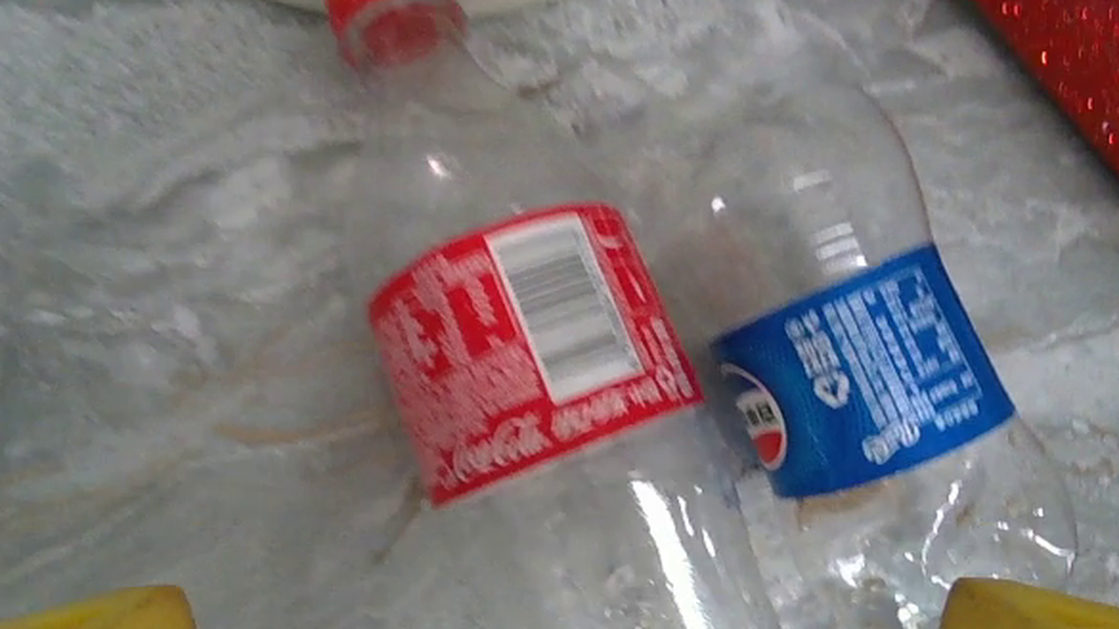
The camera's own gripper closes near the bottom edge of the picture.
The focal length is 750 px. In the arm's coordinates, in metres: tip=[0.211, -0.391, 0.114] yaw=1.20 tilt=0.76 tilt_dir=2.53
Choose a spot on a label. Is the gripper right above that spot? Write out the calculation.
Label: pixel (528, 343)
Spot straight below the gripper: (478, 594)
Offset right in the picture ≈ 0.000 m
Offset up in the picture ≈ 0.046 m
Picture right, in the arm's axes = (cos(yaw), sin(yaw)) = (cos(1.20), sin(1.20)) = (0.362, 0.932)
Picture up, in the arm's axes = (-sin(yaw), cos(yaw)) = (-0.932, 0.362)
Move = offset right × picture right + offset up × picture up = 0.000 × (0.362, 0.932) + 0.046 × (-0.932, 0.362) = (-0.043, 0.017) m
Goal = tip + move = (0.211, -0.391) + (-0.043, 0.017) = (0.168, -0.374) m
Distance to move = √((-0.043)² + 0.017²) = 0.046 m
Lined up (within 0.02 m)? 0.046 ≥ 0.02, so no
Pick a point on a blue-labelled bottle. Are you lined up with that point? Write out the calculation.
Blue-labelled bottle: pixel (800, 264)
Spot straight below the gripper: (478, 594)
Offset right in the picture ≈ 0.065 m
Offset up in the picture ≈ 0.073 m
Picture right, in the arm's axes = (cos(yaw), sin(yaw)) = (cos(1.20), sin(1.20)) = (0.362, 0.932)
Picture up, in the arm's axes = (-sin(yaw), cos(yaw)) = (-0.932, 0.362)
Move = offset right × picture right + offset up × picture up = 0.065 × (0.362, 0.932) + 0.073 × (-0.932, 0.362) = (-0.045, 0.087) m
Goal = tip + move = (0.211, -0.391) + (-0.045, 0.087) = (0.166, -0.304) m
Distance to move = √((-0.045)² + 0.087²) = 0.098 m
Lined up (within 0.02 m)? 0.098 ≥ 0.02, so no
